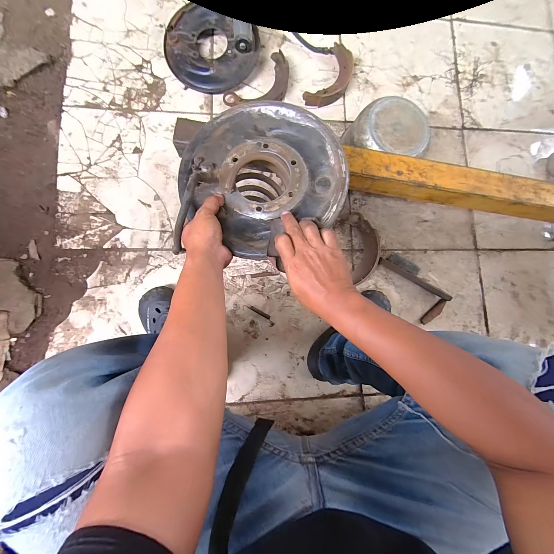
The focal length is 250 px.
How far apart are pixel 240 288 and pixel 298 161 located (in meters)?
0.376

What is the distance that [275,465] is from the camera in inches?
11.89

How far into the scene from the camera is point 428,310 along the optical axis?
2.383 ft

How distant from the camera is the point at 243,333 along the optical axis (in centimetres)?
66.4

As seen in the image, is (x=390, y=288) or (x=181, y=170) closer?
(x=181, y=170)

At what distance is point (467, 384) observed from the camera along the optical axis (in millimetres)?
226

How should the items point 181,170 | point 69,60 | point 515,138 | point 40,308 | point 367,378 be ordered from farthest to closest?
point 515,138
point 69,60
point 40,308
point 367,378
point 181,170

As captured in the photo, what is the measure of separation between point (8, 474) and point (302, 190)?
42.3 centimetres

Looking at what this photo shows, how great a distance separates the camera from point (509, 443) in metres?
0.199

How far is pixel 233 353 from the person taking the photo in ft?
2.177

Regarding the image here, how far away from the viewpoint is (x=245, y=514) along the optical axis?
26.5cm

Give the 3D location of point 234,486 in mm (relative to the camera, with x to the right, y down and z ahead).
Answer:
(-44, 217, 259)

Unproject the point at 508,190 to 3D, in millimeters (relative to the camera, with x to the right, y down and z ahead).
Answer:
(552, -207, 596)

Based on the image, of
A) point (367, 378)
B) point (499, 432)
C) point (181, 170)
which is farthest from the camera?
point (367, 378)

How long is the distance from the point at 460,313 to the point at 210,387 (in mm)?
784

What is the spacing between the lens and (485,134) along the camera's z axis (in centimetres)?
80.7

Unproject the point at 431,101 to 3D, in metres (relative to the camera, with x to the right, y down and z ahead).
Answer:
(0.490, -0.555, 0.793)

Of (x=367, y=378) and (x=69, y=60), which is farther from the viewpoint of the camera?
(x=69, y=60)

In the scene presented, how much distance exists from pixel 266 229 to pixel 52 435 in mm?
332

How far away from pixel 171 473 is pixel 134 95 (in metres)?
0.898

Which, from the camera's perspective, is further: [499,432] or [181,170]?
[181,170]

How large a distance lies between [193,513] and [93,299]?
0.618 m

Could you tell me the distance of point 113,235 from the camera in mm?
662
